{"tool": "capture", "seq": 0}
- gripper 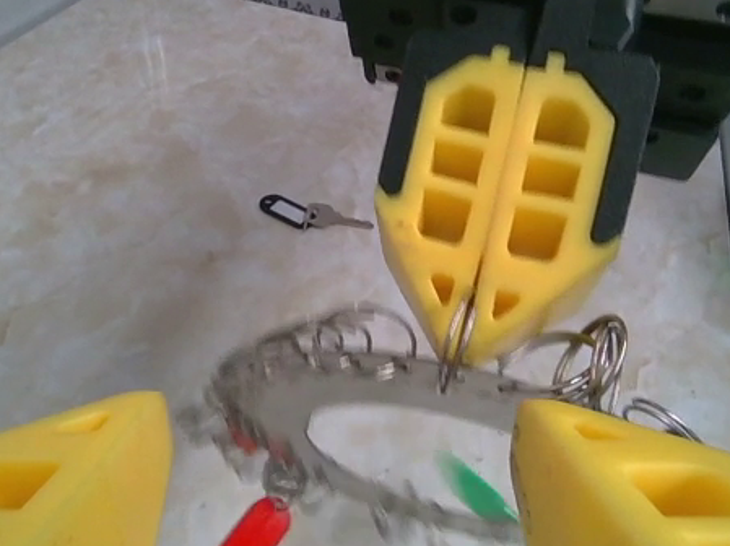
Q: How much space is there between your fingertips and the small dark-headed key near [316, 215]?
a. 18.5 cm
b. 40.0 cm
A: b
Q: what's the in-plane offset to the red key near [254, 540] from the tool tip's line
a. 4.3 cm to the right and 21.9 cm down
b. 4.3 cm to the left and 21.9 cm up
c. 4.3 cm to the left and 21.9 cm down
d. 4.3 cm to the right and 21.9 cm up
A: c
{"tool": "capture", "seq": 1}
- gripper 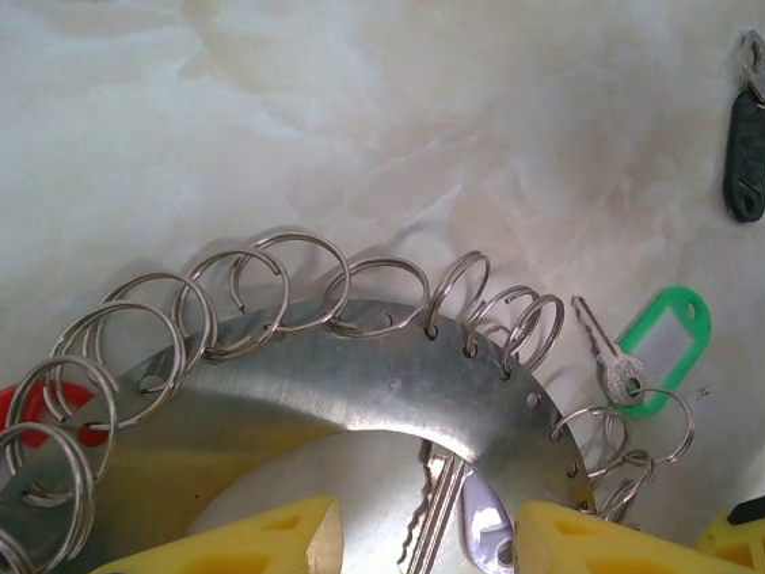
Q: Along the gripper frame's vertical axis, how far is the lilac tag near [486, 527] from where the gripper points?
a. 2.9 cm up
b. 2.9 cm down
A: b
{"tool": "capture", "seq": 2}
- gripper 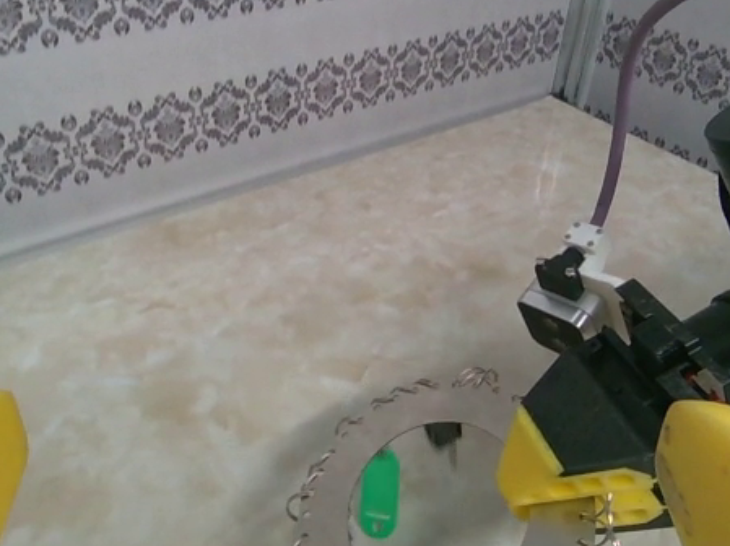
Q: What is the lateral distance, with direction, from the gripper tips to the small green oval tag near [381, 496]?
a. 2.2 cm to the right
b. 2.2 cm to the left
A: a
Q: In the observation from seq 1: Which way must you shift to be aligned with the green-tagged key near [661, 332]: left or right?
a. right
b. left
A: a
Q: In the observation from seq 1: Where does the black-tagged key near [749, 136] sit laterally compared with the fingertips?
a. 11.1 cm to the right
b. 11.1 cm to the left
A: a
